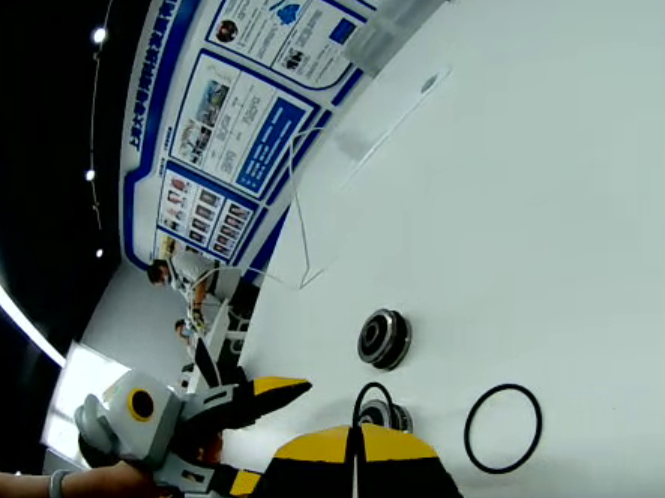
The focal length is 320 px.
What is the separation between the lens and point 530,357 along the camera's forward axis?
12.1cm

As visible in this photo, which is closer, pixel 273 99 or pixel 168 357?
pixel 273 99

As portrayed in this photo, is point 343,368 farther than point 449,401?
Yes

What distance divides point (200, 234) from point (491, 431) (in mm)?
3758

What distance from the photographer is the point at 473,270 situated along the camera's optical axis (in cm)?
18.8

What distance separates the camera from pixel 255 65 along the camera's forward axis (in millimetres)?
1991

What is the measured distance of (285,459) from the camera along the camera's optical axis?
0.237ft

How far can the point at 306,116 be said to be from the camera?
7.536 feet

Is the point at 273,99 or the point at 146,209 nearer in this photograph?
the point at 273,99

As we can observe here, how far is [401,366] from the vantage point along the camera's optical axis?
205 millimetres

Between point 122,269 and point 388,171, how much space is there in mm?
4992

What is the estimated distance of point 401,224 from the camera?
310mm

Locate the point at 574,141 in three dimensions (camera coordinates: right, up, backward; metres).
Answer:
(0.148, 0.072, -0.148)

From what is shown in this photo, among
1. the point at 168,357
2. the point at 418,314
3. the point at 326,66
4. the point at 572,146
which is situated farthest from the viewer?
the point at 168,357

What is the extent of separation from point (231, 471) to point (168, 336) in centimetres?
452.1

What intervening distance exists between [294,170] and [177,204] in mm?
1460

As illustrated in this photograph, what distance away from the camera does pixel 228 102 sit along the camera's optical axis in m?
2.247

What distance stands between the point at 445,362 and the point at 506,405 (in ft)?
0.179

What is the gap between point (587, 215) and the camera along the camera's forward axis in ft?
0.404

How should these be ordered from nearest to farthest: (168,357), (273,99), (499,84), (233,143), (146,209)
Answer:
(499,84) < (273,99) < (233,143) < (146,209) < (168,357)

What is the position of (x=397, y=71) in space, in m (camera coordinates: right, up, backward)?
(0.156, 0.463, -0.716)

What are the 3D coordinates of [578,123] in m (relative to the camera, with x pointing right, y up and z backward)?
(0.155, 0.086, -0.147)

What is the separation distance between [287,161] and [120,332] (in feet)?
11.090
